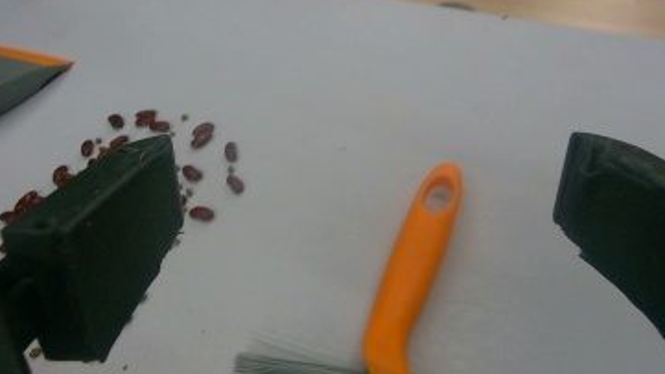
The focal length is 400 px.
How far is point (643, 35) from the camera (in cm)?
31.7
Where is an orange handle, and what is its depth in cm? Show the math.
Location: (424, 234)
Edge pixels: (389, 261), (435, 275)
Span in the image = √((435 − 389)² + (275 − 261)²) = 48 px
Real span ≈ 2.3 cm
Depth = focal length × real span ÷ span in the image = 400 × 2.3 ÷ 48 = 19.2 cm
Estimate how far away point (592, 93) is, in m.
0.27
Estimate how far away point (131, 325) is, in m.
0.21
